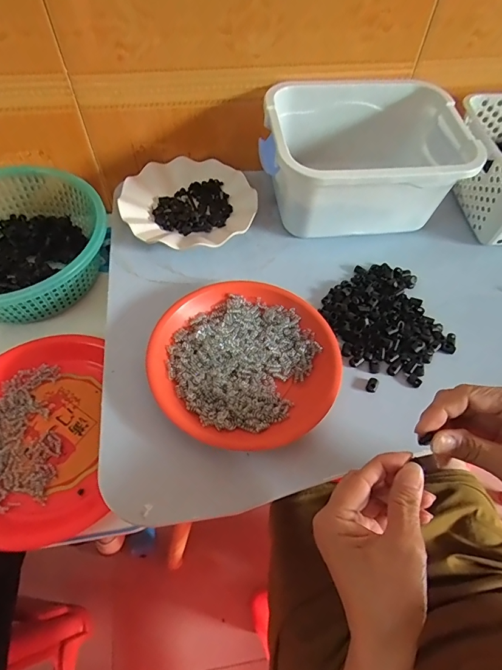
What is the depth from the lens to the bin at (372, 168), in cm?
53.7
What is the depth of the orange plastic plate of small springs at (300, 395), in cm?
41.6
